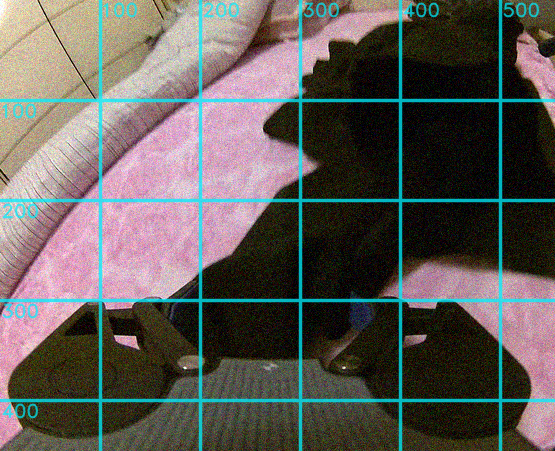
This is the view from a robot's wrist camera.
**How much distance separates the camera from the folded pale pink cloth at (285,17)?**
around 0.675 m

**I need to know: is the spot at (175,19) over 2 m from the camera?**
no

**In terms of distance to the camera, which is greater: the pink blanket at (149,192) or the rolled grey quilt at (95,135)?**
the rolled grey quilt

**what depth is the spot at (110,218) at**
around 0.375 m

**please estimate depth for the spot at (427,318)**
around 0.087 m

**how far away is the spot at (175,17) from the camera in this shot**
around 1.239 m

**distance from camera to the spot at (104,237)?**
around 0.349 m

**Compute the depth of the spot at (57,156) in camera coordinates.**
around 0.432 m

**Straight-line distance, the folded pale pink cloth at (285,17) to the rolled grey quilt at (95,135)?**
around 0.659 m

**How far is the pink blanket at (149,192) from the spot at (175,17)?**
around 1.577 m

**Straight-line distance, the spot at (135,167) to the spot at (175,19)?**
around 1.457 m

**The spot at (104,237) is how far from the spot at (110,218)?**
around 0.040 m

